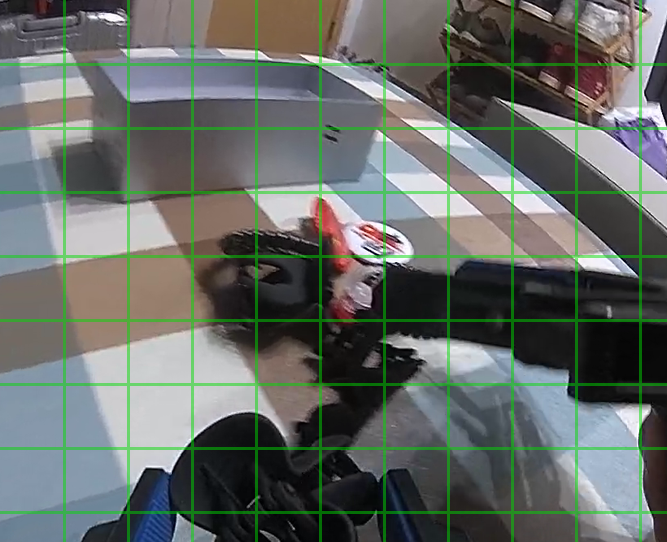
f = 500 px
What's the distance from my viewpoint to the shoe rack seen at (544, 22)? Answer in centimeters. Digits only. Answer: 135.0
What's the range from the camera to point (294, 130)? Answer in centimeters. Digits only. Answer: 31.3
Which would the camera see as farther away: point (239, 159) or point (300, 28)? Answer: point (300, 28)
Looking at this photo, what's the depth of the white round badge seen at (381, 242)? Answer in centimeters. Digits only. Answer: 30.0
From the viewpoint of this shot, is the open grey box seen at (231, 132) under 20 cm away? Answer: no
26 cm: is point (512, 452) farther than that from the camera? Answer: no
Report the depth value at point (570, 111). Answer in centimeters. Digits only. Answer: 144.6
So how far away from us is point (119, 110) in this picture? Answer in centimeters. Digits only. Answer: 25.1
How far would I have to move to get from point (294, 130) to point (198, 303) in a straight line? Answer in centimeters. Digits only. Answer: 14.3
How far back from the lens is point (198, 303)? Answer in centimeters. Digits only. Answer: 22.5
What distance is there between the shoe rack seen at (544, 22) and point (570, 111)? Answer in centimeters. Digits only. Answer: 30.0
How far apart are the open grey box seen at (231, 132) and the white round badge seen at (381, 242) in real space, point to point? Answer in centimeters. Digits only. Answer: 11.0
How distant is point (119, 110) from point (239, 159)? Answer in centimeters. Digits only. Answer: 8.2
